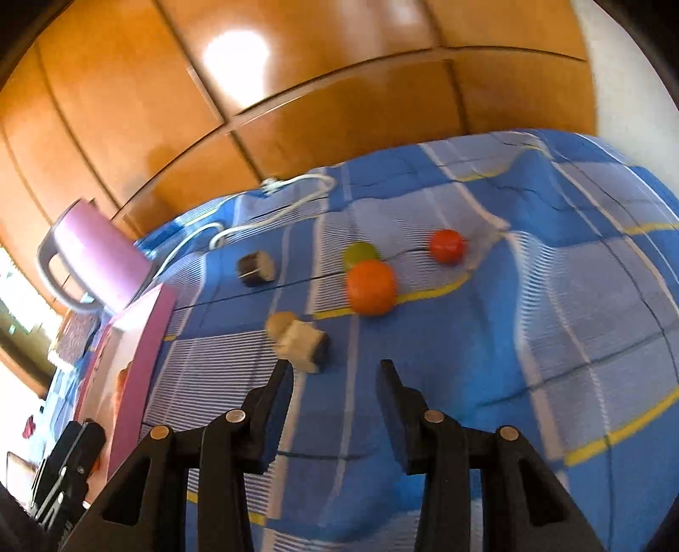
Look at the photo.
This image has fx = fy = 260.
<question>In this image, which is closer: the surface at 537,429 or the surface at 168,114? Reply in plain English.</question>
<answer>In the depth comparison of the surface at 537,429 and the surface at 168,114, the closer one is the surface at 537,429.</answer>
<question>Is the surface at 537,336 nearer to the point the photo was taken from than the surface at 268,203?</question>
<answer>Yes.</answer>
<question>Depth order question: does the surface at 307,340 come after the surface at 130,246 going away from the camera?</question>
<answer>No.</answer>
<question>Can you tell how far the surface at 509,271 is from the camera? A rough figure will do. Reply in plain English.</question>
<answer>The surface at 509,271 has a depth from the camera of 13 centimetres.</answer>
